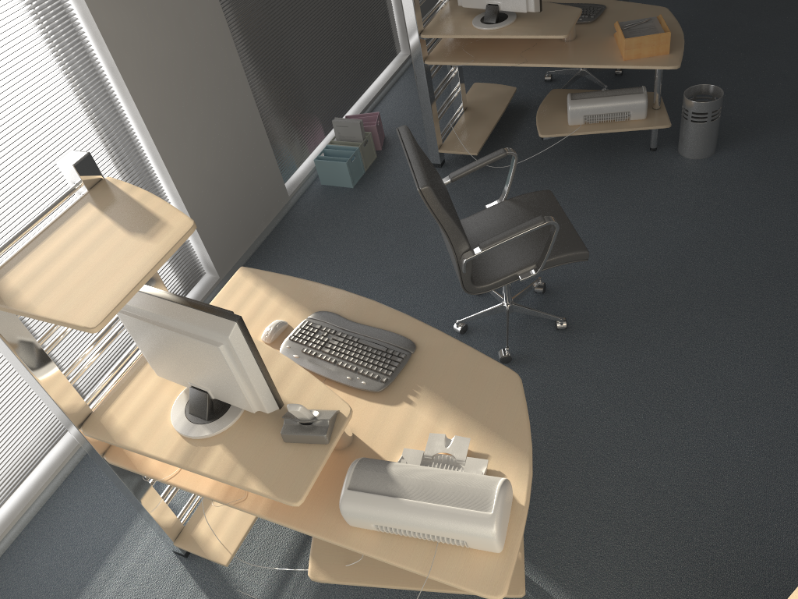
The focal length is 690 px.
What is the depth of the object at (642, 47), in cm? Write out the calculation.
Endpoints: (615, 40), (670, 39)
Actual span ≈ 29.0 cm
Span in pixels = √((670 - 615)² + (40 - 39)²) = 55 px
Depth = focal length · actual span / span in pixels = 690 · 29.0 / 55 = 363.8 cm
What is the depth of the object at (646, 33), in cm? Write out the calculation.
Endpoints: (615, 35), (670, 35)
Actual span ≈ 28.9 cm
Span in pixels = 670 - 615 = 55 px
Depth = focal length · actual span / span in pixels = 690 · 28.9 / 55 = 362.6 cm
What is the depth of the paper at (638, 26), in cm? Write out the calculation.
Endpoints: (621, 30), (660, 24)
Actual span ≈ 20.7 cm
Span in pixels = √((660 - 621)² + (30 - 24)²) = 39 px
Depth = focal length · actual span / span in pixels = 690 · 20.7 / 39 = 366.2 cm
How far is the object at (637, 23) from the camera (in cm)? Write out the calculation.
Endpoints: (621, 28), (650, 19)
Actual span ≈ 16.0 cm
Span in pixels = √((650 - 621)² + (28 - 19)²) = 30 px
Depth = focal length · actual span / span in pixels = 690 · 16.0 / 30 = 368.0 cm
